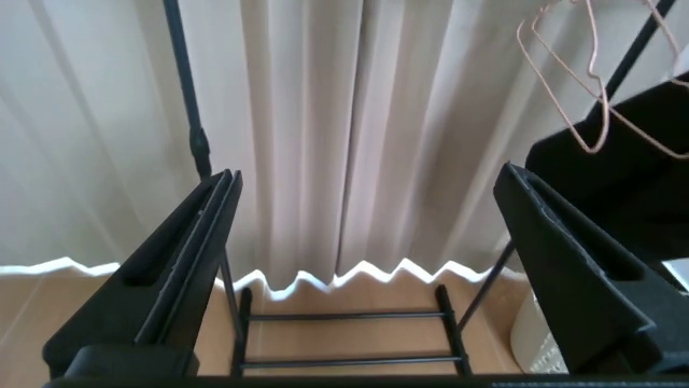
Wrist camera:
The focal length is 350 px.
depth of the spot at pixel x=312, y=127
Reply in plain English.
Answer: The distance between the lens and the spot at pixel x=312, y=127 is 968 mm.
How far away from the viewer does the spot at pixel x=193, y=55 sit? Reply in plain English.
Answer: Measured from the camera, the spot at pixel x=193, y=55 is 788 mm away.
Camera distance of the spot at pixel x=164, y=39? Reply in plain English.
Answer: From the lens, the spot at pixel x=164, y=39 is about 765 mm away.
Give me the range from the camera to the spot at pixel x=73, y=262. Reply in plain English.
Answer: From the viewpoint of this photo, the spot at pixel x=73, y=262 is 1366 mm away.
what depth is the spot at pixel x=431, y=287 at
Reply in plain English.
Answer: The spot at pixel x=431, y=287 appears at a camera distance of 1466 mm.
What is the distance between the camera and the spot at pixel x=671, y=64? Reply in plain English.
Answer: Along the camera's viewing axis, the spot at pixel x=671, y=64 is 878 mm out.
